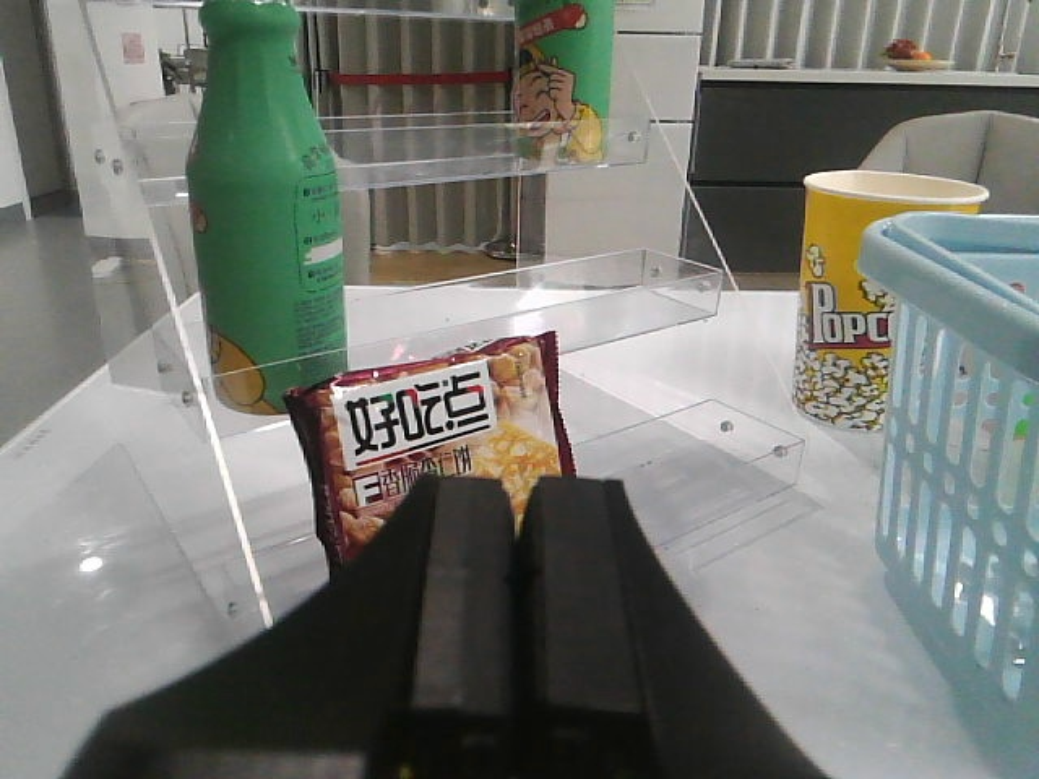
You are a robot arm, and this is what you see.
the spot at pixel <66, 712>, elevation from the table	0.0 cm
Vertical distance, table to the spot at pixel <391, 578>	21.1 cm
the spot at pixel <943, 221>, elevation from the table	18.6 cm
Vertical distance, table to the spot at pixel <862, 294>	11.0 cm
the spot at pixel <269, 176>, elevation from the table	21.2 cm
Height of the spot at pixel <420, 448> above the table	9.4 cm
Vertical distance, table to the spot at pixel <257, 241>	18.4 cm
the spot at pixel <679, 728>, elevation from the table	21.2 cm
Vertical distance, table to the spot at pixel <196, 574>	0.0 cm
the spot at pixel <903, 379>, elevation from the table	12.0 cm
